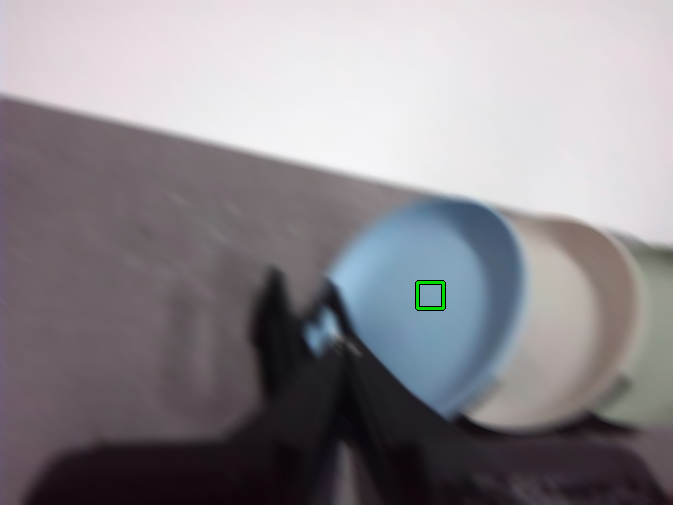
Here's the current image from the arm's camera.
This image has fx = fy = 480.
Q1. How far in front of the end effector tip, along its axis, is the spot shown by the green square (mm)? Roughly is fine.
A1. 249 mm

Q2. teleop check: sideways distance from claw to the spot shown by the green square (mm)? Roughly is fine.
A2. Right by 73 mm

